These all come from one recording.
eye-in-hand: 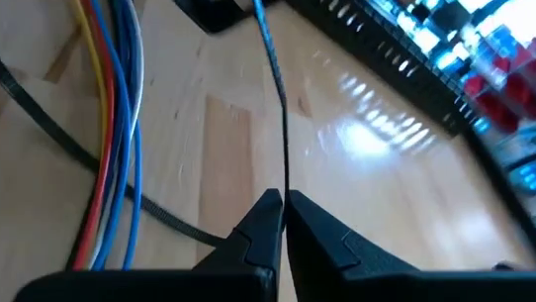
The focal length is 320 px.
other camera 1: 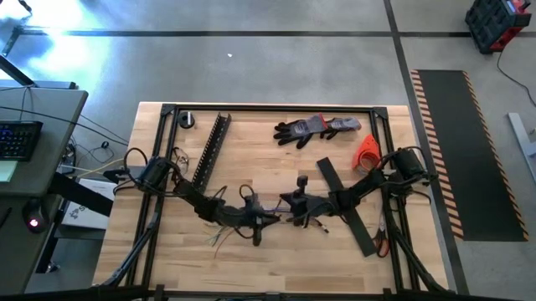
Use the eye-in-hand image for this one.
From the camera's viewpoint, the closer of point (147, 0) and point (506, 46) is point (147, 0).
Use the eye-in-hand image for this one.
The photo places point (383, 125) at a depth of 0.32 metres.
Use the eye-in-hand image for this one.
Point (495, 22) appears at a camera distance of 3.28 metres.
